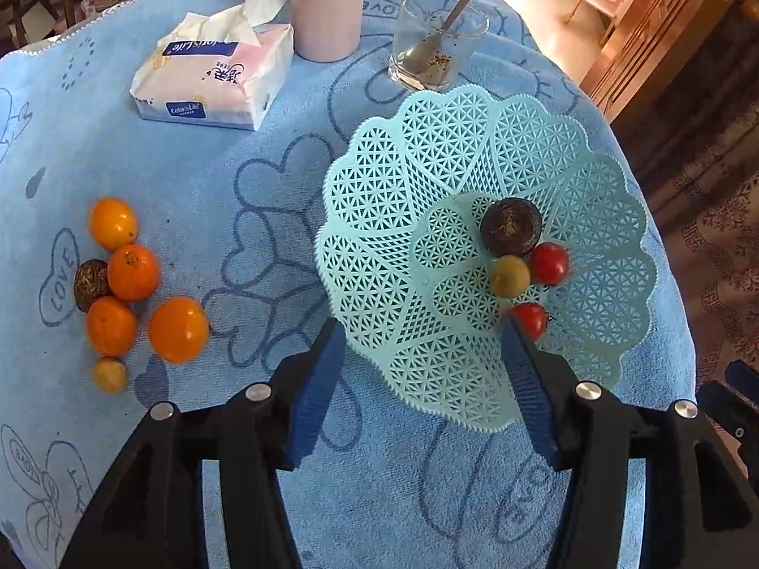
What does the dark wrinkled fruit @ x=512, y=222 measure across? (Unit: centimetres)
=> approximately 4.2cm
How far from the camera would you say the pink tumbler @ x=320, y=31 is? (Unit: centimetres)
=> approximately 25.6cm
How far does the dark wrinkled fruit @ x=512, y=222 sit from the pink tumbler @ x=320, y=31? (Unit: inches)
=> approximately 8.9in
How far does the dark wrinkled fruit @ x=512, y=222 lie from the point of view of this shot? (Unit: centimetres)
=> approximately 22.1cm
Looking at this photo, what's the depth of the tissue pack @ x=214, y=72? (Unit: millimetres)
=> approximately 200mm
